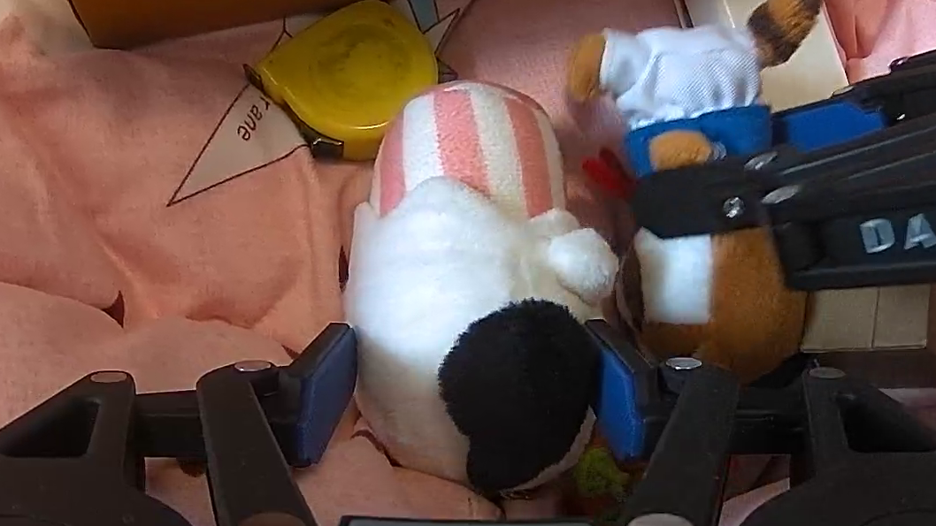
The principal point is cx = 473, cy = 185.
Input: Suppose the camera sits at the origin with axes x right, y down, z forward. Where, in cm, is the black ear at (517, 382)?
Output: 0.9, 3.8, 12.3
